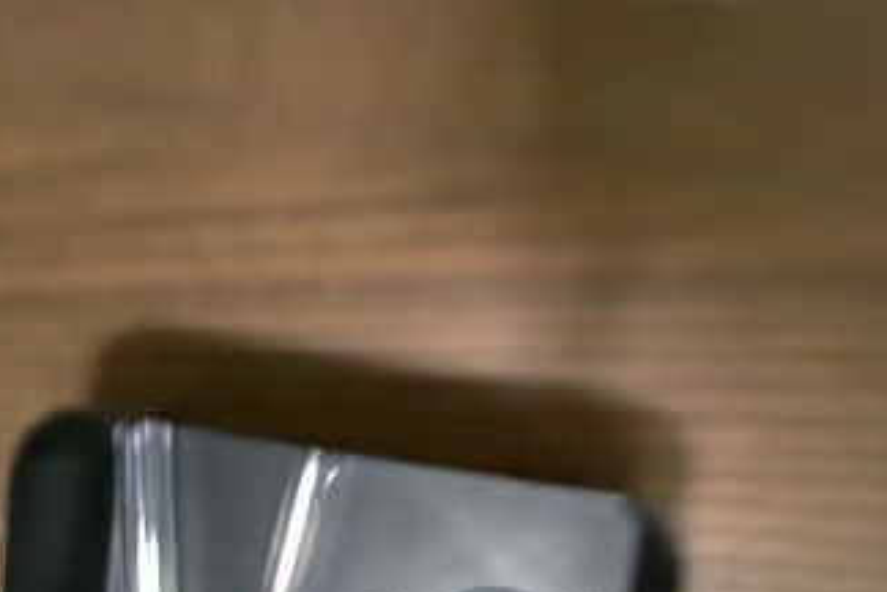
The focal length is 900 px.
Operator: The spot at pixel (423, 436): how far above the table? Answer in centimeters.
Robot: 0.0 cm
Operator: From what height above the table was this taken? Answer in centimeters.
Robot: 27.0 cm
